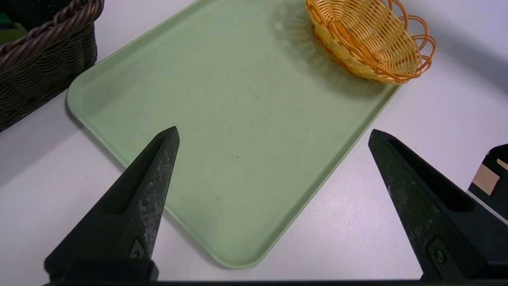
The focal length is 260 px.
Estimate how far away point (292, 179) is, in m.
0.280
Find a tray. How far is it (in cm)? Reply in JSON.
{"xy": [228, 74], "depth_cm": 31.1}
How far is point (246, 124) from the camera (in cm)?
29.3
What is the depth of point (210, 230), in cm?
25.0
